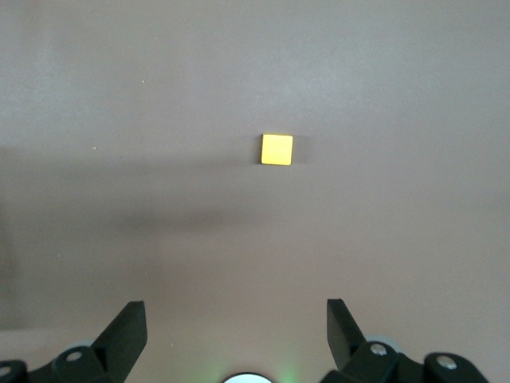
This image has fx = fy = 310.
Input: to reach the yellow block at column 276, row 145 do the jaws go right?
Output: Yes.
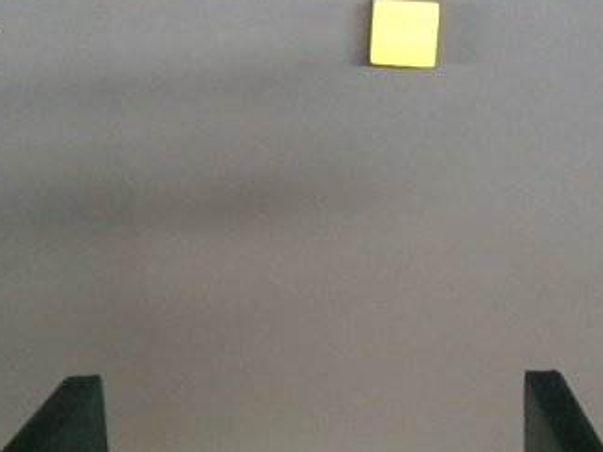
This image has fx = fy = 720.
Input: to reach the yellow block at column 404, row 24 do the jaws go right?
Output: Yes.
